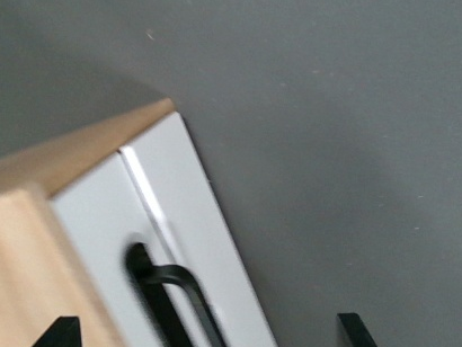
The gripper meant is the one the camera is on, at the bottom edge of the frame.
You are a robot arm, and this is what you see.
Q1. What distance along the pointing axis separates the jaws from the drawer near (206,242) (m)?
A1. about 0.21 meters

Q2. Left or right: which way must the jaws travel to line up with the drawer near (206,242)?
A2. left

